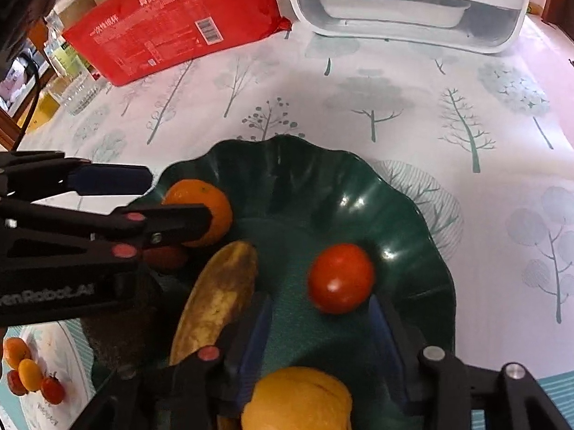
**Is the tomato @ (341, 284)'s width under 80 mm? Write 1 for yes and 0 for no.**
1

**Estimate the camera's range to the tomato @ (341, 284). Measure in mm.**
About 134 mm

